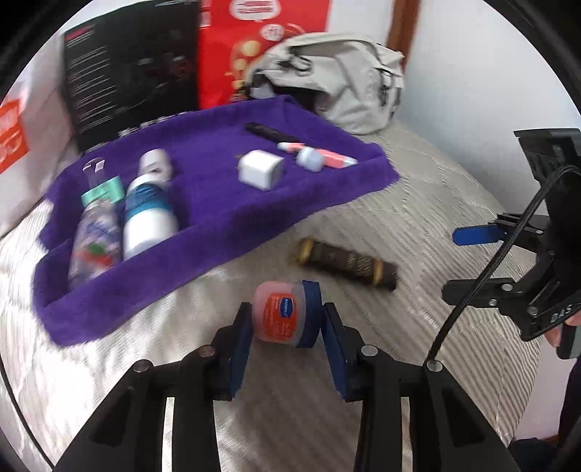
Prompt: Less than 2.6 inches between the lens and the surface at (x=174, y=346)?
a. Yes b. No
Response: b

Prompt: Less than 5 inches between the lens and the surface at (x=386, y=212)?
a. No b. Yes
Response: a

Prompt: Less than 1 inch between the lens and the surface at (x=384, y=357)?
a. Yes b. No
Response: b

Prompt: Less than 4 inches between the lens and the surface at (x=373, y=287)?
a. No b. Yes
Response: a

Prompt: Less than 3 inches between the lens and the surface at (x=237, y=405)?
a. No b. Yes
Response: a

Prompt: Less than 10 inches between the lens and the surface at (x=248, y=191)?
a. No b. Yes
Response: b

